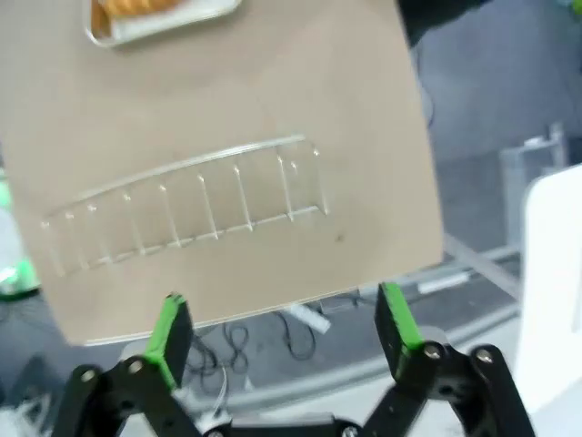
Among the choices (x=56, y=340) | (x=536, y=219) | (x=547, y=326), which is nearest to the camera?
(x=536, y=219)

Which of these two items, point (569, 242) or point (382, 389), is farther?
point (382, 389)

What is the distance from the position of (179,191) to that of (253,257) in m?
0.12

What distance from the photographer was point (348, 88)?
0.37 meters

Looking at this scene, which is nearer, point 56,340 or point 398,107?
point 398,107

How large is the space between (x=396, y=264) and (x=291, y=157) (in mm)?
200

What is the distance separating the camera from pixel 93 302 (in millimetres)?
412

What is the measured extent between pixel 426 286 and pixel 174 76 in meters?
1.36

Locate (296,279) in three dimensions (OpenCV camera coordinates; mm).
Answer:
(6, 70, 424)

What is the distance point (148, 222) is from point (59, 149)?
0.547ft

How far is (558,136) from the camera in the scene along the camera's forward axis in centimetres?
130.2

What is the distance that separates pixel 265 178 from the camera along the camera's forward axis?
39.2 cm

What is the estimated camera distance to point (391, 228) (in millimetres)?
421

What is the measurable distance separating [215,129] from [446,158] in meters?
1.21

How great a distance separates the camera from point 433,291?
1441 mm

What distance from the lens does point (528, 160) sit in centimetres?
129.1

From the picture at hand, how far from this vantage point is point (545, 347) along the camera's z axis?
508mm

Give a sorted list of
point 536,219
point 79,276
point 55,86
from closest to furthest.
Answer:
point 55,86
point 79,276
point 536,219

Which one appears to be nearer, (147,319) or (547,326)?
(147,319)

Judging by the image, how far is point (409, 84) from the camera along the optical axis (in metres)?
0.38

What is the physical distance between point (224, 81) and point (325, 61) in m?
0.12

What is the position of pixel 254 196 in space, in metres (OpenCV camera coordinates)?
(-0.045, -0.035, 0.396)

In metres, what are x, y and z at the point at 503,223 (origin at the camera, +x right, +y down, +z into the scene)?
(1.047, -0.007, 1.403)
